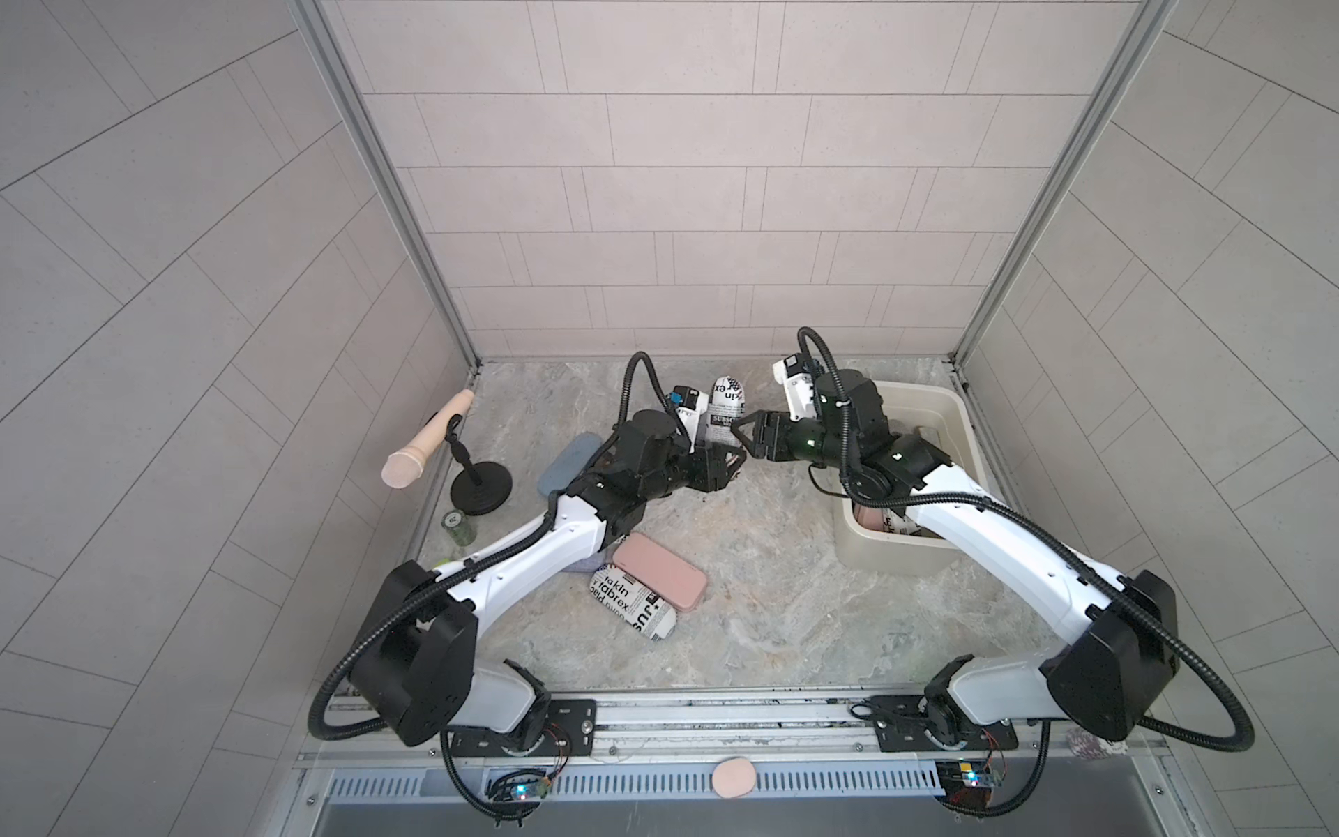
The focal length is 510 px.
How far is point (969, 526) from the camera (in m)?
0.492
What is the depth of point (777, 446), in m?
0.669
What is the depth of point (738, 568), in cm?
89.9
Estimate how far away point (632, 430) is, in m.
0.611
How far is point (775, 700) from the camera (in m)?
0.775
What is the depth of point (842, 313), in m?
1.178
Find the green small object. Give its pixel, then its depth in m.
(460, 526), 0.873 m
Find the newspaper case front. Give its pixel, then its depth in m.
(653, 617), 0.813 m
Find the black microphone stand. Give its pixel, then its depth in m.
(476, 490), 0.965 m
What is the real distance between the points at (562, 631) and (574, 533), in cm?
38.1
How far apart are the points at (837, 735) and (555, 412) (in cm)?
78.6
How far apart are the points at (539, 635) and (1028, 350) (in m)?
1.044
